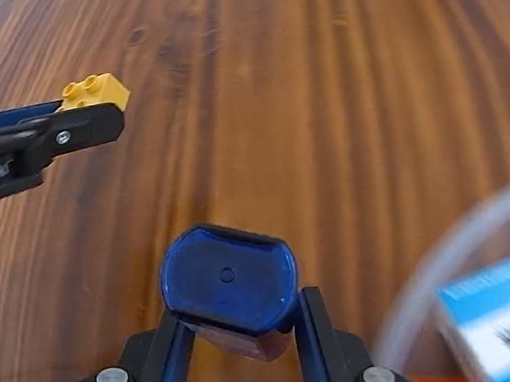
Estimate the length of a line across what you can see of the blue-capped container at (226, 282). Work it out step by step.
Actual size: about 3.0 cm
Opposite edges: (160, 275), (298, 305)
Size in the image = sqrt((298 - 160)^2 + (305 - 275)^2) = 141 px
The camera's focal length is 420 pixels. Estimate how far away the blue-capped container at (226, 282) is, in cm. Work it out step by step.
Distance = focal length * actual size / size in the image = 420 * 3.0 / 141 = 8.9 cm
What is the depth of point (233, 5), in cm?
32.9
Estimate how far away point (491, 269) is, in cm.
15.6
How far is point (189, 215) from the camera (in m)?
0.246
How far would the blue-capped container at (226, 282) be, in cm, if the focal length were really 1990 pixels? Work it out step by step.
Distance = focal length * actual size / size in the image = 1990 * 3.0 / 141 = 42.3 cm
